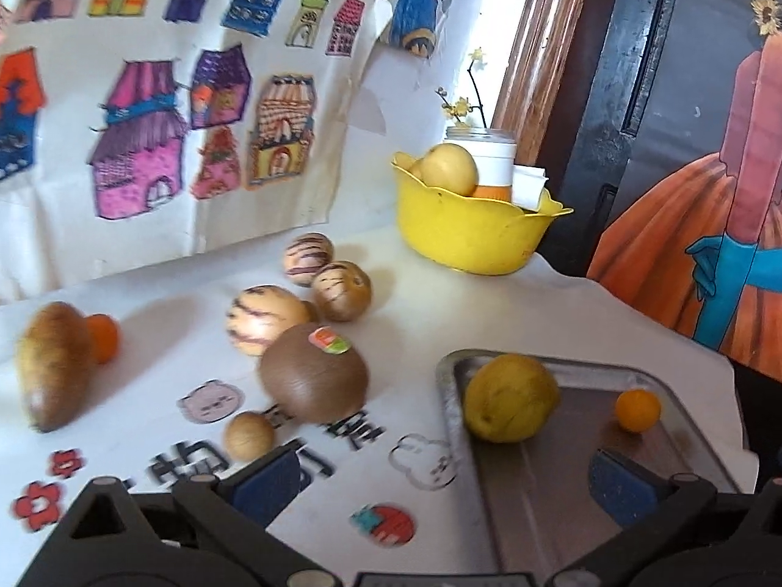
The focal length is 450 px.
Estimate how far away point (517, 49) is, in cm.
50.9
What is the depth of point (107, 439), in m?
0.19
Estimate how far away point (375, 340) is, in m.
0.35
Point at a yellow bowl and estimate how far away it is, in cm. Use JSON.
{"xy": [475, 236], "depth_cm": 45.3}
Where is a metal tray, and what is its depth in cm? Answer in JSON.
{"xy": [546, 520], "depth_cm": 23.1}
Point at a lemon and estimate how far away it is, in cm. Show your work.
Position in the image: (512, 396)
Edges: (480, 438), (537, 362)
Apparent size = √((537 − 480)² + (438 − 362)²) = 95 px
Real size ≈ 5.7 cm
Depth = focal length × real size / apparent size = 450 × 5.7 / 95 = 27.0 cm
